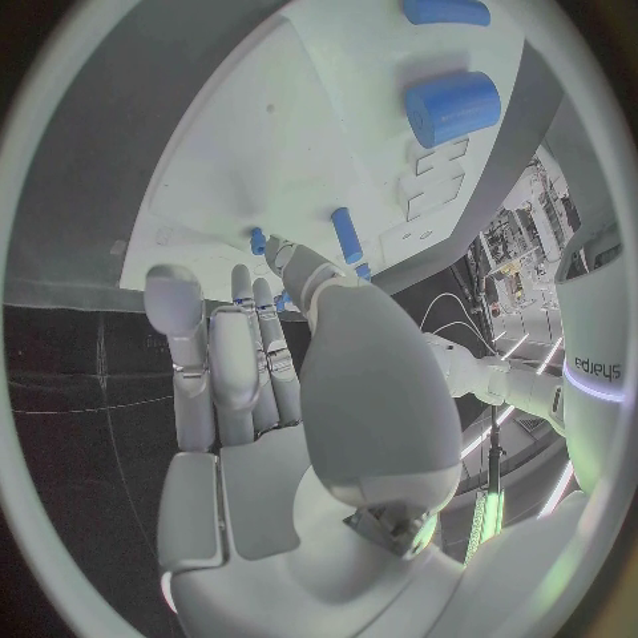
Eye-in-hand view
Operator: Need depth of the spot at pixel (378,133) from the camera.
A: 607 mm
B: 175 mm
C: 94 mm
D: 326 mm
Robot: C
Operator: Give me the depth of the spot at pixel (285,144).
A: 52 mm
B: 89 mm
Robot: B
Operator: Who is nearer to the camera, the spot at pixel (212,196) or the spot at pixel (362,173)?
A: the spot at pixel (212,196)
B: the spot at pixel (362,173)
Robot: A
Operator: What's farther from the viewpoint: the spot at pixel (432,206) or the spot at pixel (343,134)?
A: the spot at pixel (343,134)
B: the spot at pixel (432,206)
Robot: B
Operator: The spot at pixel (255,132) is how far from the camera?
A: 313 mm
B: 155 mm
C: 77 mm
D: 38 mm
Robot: C
